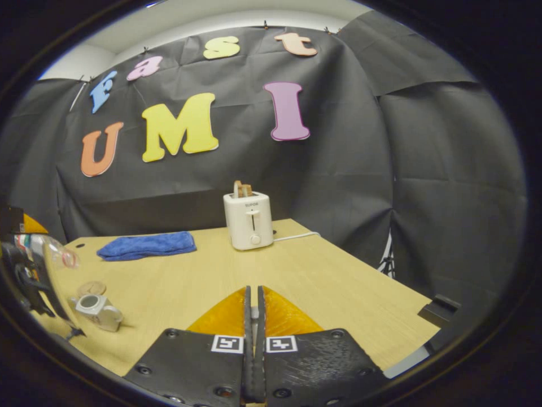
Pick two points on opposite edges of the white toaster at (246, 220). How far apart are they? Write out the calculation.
True size ≈ 12.7 cm
Opposite edges: (226, 223), (271, 218)
Apparent size = √((271 - 226)² + (223 - 218)²) = 45 px
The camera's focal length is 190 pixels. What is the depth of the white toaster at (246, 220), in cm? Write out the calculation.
Depth = focal length · true size / apparent size = 190 · 12.7 / 45 = 53.6 cm
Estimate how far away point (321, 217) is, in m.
0.744
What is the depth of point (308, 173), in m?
0.696
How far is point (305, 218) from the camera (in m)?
0.764
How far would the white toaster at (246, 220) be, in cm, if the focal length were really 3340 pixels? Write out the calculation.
Depth = focal length · true size / apparent size = 3340 · 12.7 / 45 = 942.6 cm
